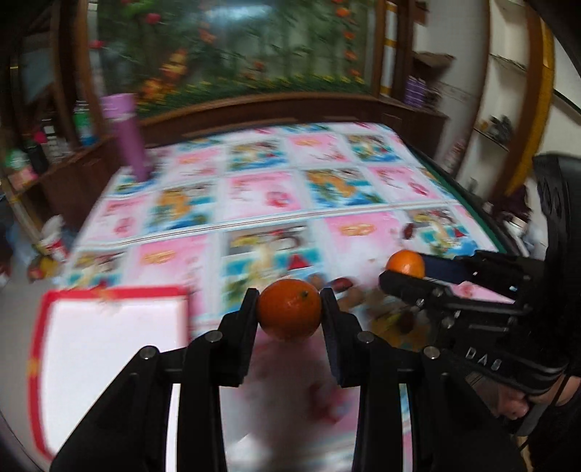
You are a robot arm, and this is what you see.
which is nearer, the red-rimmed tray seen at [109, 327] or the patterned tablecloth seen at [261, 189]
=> It looks like the red-rimmed tray is nearer.
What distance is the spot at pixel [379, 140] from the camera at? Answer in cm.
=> About 52.2 centimetres from the camera.
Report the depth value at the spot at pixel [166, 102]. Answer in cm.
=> It's 95.6 centimetres away.
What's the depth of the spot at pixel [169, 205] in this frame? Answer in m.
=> Maybe 0.359 metres.
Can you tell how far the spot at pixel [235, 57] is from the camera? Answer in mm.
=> The depth is 913 millimetres.
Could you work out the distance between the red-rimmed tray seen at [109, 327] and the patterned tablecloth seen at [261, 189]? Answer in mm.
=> Estimated: 321 millimetres.
